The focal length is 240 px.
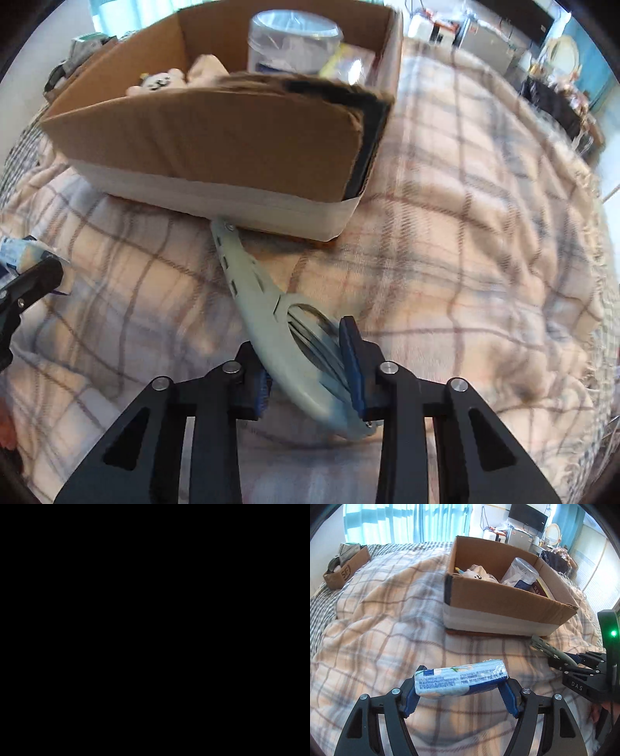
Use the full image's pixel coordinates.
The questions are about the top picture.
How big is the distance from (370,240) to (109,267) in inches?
7.79

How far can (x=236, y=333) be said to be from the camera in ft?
0.410

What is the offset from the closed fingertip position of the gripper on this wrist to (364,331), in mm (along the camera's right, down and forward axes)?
(28, 1, -9)

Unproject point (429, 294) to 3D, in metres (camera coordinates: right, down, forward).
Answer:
(0.070, 0.020, 0.128)

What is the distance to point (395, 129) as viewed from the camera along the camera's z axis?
0.544ft

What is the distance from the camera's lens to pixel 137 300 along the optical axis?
12.9 cm

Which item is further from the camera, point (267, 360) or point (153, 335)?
point (153, 335)

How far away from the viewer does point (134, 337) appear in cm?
12.5

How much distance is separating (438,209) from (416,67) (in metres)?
0.219

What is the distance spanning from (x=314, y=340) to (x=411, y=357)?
0.051 m

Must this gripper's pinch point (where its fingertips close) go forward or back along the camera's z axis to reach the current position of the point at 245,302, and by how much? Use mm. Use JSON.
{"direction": "back", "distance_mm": 31}

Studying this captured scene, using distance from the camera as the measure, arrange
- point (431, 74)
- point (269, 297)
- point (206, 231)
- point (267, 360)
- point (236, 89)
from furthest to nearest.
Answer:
point (431, 74) → point (206, 231) → point (269, 297) → point (267, 360) → point (236, 89)

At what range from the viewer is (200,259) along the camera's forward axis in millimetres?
142

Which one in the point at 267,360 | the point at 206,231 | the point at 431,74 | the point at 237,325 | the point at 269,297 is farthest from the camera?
the point at 431,74

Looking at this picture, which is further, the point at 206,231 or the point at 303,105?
the point at 206,231

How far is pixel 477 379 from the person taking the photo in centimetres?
9.5

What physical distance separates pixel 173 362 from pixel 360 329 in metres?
0.116

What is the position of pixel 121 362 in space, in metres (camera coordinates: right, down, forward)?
(-0.133, 0.071, 0.117)

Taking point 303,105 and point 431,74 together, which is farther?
point 431,74

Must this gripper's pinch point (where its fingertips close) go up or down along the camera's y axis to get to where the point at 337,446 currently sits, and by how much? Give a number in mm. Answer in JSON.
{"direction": "down", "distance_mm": 52}

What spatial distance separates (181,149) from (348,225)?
0.101 m

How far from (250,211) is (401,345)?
10.1 cm

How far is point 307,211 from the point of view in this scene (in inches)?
4.12

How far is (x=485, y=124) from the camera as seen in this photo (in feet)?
0.561

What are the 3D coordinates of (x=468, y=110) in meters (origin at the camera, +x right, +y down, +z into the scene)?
(0.169, -0.159, 0.176)

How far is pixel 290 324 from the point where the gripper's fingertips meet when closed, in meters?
0.029

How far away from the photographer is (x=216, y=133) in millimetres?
71
